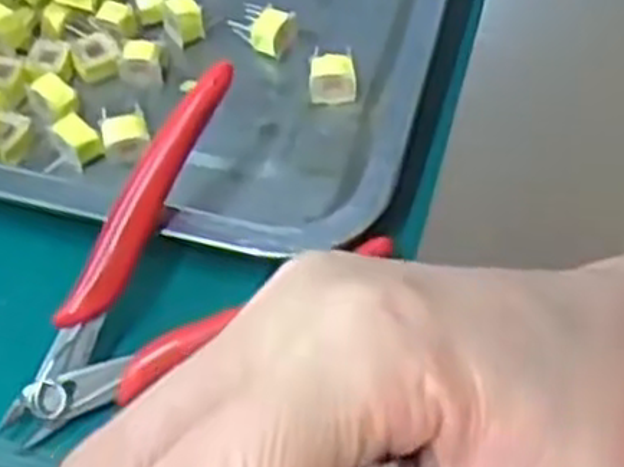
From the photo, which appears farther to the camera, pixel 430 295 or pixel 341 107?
pixel 341 107

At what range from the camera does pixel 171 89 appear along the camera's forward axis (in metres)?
0.386

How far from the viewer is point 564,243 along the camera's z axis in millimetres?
2333

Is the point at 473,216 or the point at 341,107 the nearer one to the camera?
the point at 341,107

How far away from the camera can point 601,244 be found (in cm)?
233.4

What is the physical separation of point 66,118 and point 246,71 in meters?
0.071

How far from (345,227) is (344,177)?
4.0 cm

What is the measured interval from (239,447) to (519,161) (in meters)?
2.163

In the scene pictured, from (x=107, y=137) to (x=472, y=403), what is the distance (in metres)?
0.236

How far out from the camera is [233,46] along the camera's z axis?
0.394 m

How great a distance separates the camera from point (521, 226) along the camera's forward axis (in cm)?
230.2

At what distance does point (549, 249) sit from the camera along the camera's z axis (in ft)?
7.746

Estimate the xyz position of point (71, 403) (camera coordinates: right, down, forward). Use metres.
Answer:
(-0.071, 0.050, 0.303)

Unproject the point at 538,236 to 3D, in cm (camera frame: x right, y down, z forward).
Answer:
(52.6, 0.7, 231.2)

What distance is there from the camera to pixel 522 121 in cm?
216.3

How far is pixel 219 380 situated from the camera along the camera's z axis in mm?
154

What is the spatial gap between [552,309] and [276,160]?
0.672 ft

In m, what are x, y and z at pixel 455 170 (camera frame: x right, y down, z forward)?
(0.316, -0.139, 2.203)

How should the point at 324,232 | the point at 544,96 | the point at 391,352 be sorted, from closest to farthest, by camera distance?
the point at 391,352 < the point at 324,232 < the point at 544,96

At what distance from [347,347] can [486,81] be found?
6.597 ft

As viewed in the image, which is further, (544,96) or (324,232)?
(544,96)

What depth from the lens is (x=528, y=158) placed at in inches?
87.84

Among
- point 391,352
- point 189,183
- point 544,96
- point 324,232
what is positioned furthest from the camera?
point 544,96
